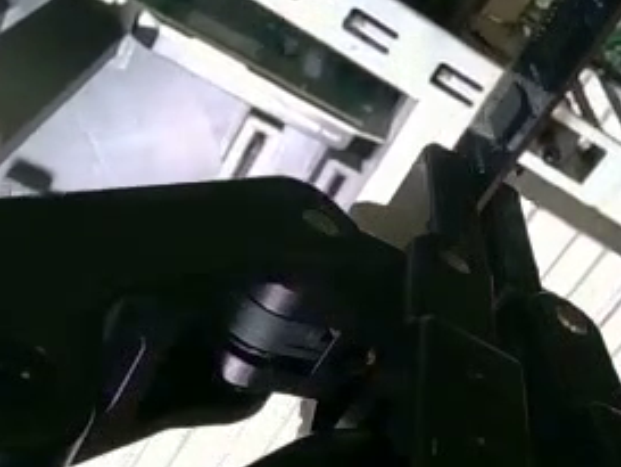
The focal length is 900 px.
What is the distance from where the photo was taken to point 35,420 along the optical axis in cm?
7.1

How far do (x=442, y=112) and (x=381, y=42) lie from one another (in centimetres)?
2.1

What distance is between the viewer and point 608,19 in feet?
0.441

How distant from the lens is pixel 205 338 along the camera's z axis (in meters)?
0.103

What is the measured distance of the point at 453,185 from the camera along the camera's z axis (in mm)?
140

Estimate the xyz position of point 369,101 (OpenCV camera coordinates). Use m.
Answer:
(0.021, -0.046, 0.317)

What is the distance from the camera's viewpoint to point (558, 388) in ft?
0.335

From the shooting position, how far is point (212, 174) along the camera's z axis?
0.396 metres

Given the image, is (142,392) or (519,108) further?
(519,108)

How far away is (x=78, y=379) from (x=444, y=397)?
33 millimetres

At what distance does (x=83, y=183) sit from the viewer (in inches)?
15.94

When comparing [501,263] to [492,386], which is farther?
[501,263]

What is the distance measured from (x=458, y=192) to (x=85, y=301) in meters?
0.071

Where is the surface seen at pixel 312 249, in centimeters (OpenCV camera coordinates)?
(0.1, 0.2, 10.6)

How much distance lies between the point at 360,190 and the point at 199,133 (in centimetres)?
7.2

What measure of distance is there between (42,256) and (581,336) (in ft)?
0.223

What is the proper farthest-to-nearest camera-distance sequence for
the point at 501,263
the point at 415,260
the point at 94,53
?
the point at 94,53, the point at 501,263, the point at 415,260

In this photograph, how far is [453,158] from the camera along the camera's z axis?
0.493ft

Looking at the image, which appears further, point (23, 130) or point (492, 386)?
point (23, 130)

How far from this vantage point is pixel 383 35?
19.2 cm

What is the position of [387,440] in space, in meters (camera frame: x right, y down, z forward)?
(0.008, 0.021, 0.090)

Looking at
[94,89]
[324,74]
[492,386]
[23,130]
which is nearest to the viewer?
[492,386]

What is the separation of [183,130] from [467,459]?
323mm
